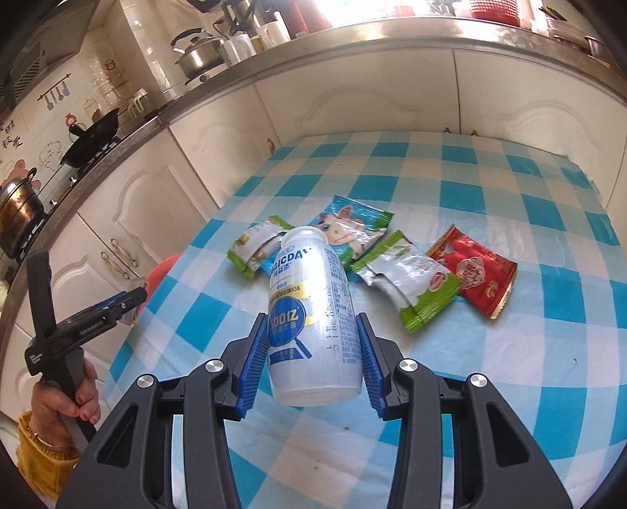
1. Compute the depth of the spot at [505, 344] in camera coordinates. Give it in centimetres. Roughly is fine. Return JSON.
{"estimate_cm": 13}
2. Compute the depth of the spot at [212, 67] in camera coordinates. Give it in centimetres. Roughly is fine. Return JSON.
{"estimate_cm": 60}
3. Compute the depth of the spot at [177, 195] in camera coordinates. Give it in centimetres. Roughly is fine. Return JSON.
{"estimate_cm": 73}
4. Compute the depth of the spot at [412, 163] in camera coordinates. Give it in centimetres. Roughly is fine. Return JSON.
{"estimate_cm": 30}
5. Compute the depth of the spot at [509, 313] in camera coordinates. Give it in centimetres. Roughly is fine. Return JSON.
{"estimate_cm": 14}
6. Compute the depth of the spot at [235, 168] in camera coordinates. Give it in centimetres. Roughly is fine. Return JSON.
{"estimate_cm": 67}
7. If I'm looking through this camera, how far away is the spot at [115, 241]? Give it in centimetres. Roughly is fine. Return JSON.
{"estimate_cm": 56}
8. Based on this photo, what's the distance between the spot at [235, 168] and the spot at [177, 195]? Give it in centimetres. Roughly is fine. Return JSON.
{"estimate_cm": 26}
